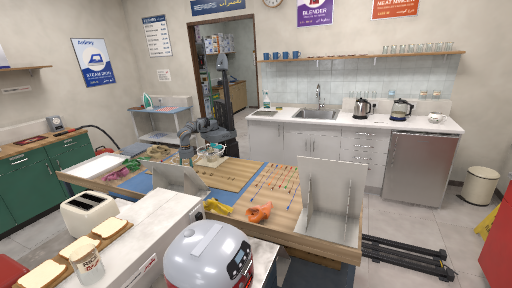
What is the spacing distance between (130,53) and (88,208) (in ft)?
12.638

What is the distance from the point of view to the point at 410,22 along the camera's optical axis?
8.071 ft

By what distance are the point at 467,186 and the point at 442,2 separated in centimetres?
194.9

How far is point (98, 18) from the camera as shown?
3.599 meters

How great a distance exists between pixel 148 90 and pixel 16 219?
2698 millimetres

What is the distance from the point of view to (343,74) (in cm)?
290.8

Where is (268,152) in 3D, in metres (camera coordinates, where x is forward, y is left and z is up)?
(3.116, -0.169, -0.115)

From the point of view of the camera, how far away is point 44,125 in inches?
118.02

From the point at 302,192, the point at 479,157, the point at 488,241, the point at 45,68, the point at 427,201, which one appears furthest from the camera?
the point at 45,68

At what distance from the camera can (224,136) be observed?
2129 mm

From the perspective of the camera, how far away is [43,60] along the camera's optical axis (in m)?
3.039

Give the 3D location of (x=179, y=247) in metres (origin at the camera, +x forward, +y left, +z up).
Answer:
(0.782, 0.260, -0.352)

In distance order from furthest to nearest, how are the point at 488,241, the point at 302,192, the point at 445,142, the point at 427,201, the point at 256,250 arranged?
the point at 427,201
the point at 445,142
the point at 488,241
the point at 302,192
the point at 256,250

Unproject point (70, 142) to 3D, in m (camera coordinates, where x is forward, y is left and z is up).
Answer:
(2.912, 2.347, 0.019)

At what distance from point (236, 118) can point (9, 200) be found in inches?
182.01

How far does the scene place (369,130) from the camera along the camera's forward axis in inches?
97.78

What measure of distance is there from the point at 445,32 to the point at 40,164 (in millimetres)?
4663

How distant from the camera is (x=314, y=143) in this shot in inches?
110.12

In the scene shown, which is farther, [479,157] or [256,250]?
[479,157]

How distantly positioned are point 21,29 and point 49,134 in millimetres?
1305

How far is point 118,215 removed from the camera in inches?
42.12

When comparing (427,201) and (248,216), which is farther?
(427,201)

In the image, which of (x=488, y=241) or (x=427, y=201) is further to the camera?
(x=427, y=201)
